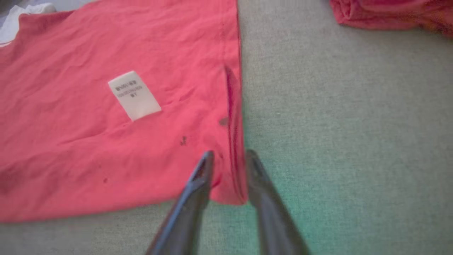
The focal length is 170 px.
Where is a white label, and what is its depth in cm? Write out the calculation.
Location: (133, 95)
Edge pixels: (121, 76), (146, 114)
Size in the image = √((146 − 121)² + (114 − 76)²) = 45 px
True size ≈ 3.2 cm
Distance = focal length × true size / size in the image = 170 × 3.2 / 45 = 12.1 cm
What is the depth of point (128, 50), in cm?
16.6
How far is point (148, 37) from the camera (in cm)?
16.7
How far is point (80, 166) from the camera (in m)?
0.134
